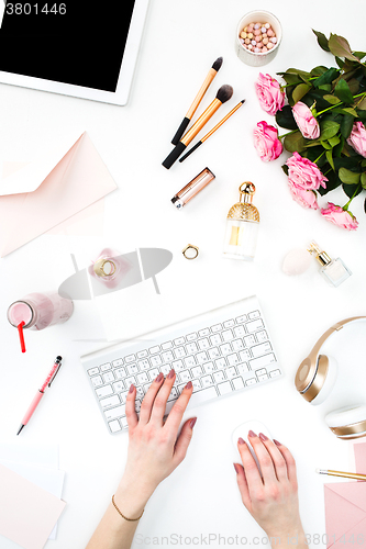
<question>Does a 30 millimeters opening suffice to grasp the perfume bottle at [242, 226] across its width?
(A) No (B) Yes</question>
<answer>(A)</answer>
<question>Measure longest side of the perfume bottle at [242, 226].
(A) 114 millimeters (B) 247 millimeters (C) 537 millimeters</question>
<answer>(A)</answer>
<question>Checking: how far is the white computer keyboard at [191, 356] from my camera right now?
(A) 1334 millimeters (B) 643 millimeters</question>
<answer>(B)</answer>
